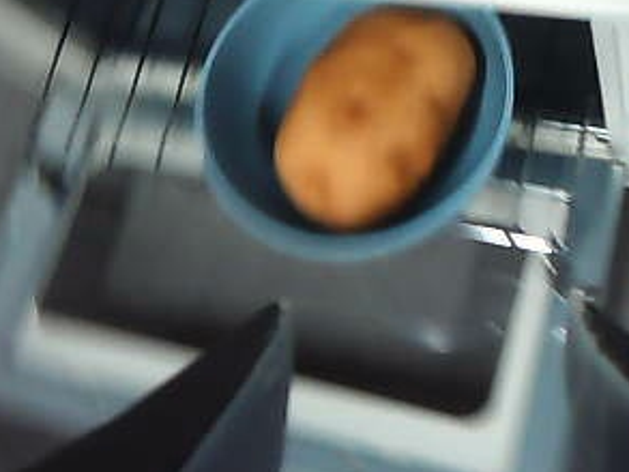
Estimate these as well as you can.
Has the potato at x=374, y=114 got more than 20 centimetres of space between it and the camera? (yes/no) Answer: yes
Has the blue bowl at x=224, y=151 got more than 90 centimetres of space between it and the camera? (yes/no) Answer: no
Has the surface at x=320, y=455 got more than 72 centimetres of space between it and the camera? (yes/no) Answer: no
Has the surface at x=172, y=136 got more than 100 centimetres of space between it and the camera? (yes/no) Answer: no
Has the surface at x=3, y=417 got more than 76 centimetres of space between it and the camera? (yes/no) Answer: no
